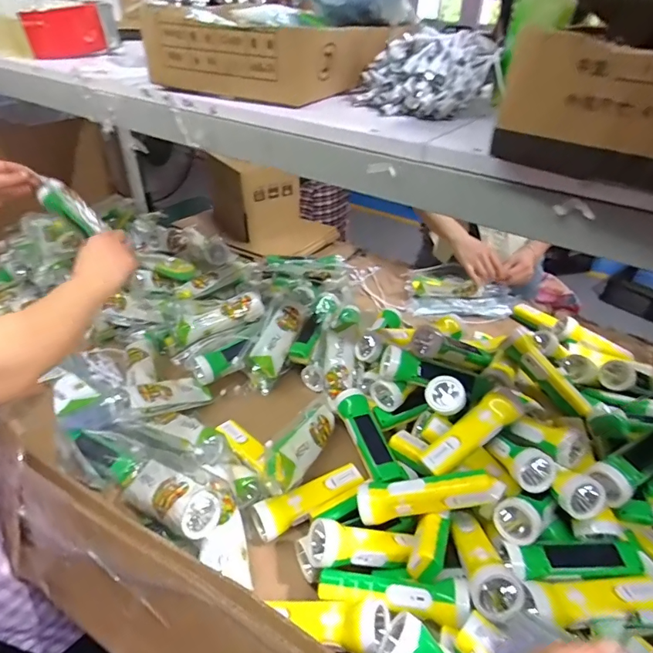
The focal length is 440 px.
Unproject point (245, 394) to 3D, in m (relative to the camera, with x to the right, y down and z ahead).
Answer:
(-0.152, 0.127, 0.827)

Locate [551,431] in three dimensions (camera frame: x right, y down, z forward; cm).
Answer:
(31.6, 14.8, 61.8)

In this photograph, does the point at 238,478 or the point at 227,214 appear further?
the point at 227,214

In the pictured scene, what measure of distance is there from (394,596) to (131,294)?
73.4cm

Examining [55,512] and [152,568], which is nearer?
[152,568]

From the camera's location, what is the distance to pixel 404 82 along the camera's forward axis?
1.489 ft

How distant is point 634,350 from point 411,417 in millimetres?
662

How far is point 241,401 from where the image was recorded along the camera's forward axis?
32.16 inches

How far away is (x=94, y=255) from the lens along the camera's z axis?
62.5 centimetres

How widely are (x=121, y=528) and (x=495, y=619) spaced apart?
0.409 m

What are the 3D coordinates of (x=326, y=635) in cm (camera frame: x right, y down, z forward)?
(0.0, 32.8, 46.6)

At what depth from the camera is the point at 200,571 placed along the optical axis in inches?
17.25

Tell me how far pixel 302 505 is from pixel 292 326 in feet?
1.129

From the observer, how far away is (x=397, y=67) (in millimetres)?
465

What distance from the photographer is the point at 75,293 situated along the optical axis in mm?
547

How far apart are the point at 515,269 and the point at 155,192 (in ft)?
4.181

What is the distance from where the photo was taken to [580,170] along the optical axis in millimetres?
306

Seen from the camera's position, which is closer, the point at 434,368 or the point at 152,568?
the point at 152,568

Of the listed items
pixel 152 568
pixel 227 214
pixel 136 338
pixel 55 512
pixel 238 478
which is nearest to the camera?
pixel 152 568

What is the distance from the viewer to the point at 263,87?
47.6 cm

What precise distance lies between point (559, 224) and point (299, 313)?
57.3 centimetres

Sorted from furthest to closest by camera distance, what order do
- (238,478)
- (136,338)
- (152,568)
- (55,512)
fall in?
(136,338), (238,478), (55,512), (152,568)

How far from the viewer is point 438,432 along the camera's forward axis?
0.641 meters
